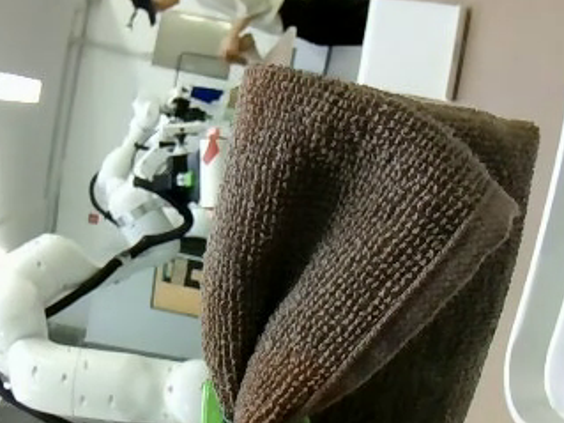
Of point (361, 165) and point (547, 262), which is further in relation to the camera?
point (547, 262)

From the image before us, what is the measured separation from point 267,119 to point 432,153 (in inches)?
1.25

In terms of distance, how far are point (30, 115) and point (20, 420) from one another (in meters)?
2.373

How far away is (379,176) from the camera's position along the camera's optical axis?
115mm

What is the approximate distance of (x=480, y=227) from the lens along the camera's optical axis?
0.111 meters

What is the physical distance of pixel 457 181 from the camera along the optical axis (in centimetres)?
11.0

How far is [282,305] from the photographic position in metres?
0.118

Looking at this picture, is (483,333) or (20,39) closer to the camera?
(483,333)

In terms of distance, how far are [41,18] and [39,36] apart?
0.138m

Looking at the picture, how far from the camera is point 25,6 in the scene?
4.123 m

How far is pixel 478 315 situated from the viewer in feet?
0.441

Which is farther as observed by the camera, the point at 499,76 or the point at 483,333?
the point at 499,76

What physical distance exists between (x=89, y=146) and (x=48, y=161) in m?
0.394

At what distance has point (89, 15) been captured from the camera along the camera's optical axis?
5.185m

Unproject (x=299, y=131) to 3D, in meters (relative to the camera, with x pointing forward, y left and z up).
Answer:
(0.119, -0.003, 0.015)

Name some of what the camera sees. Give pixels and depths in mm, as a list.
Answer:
- folded brown towel [363, 266]: 112 mm

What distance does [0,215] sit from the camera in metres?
4.390

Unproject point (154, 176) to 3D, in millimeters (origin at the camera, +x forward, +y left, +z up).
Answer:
(1199, 239, 67)
